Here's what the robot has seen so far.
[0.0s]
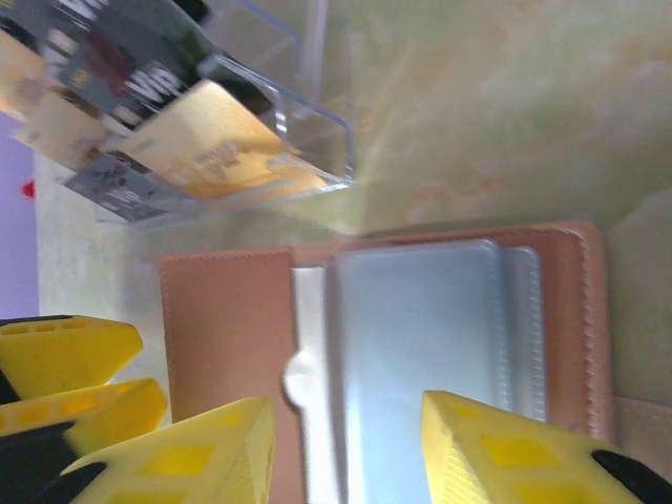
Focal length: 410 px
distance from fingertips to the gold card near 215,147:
109mm
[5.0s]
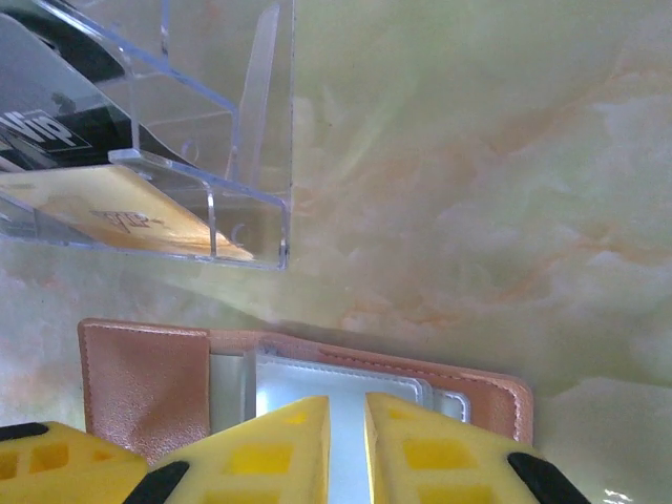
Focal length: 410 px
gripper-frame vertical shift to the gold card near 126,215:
29mm up
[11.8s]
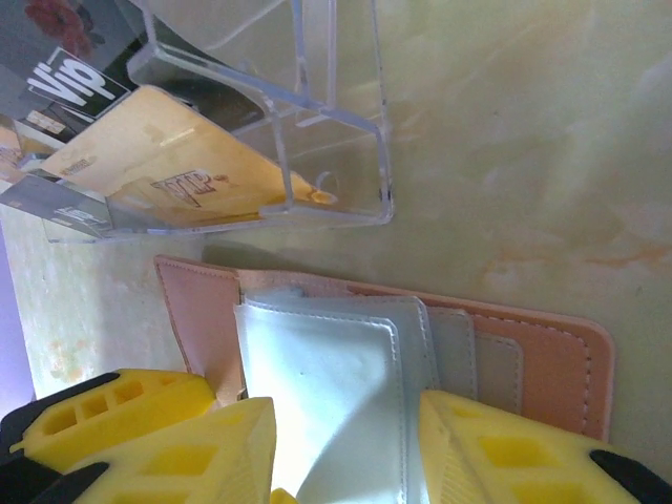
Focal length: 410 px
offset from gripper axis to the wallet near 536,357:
37mm to the right and 20mm up
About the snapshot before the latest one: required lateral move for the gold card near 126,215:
left
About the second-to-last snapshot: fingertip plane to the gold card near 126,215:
51mm
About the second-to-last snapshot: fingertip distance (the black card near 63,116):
101mm
